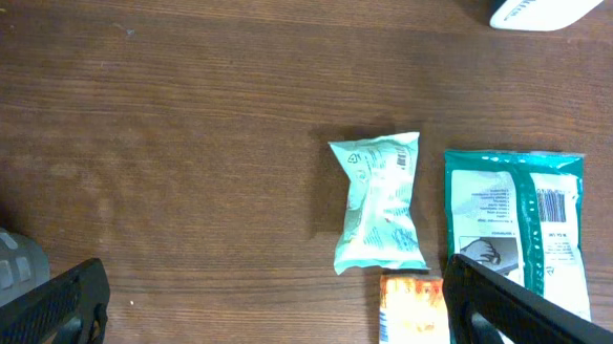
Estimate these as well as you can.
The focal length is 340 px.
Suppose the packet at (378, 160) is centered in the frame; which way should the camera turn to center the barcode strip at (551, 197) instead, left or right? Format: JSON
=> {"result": "right"}
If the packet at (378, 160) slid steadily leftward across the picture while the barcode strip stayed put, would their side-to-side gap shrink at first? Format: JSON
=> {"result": "no"}
